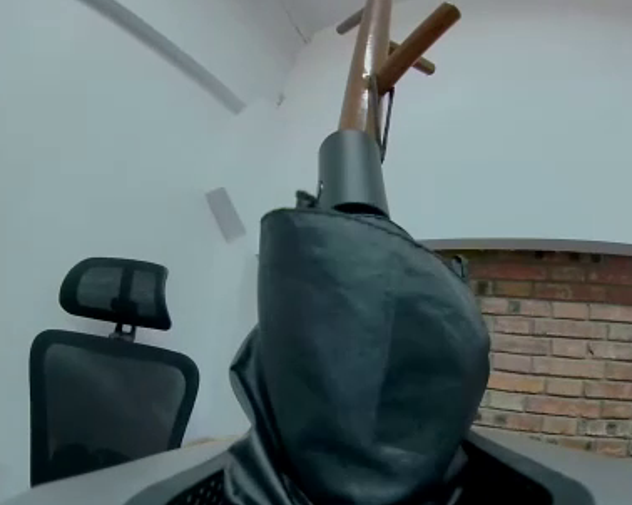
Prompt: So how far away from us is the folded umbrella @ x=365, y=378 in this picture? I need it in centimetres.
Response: Roughly 6.4 cm from the viewpoint.

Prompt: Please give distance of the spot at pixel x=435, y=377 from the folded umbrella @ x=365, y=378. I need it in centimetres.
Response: 2.2 cm or so.

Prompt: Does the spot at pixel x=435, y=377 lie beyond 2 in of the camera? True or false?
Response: True.

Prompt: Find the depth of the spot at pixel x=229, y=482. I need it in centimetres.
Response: 6.3 cm, roughly.

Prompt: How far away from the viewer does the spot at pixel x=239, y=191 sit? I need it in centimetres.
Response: 120.5 cm, roughly.

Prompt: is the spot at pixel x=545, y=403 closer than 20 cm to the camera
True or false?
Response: False.

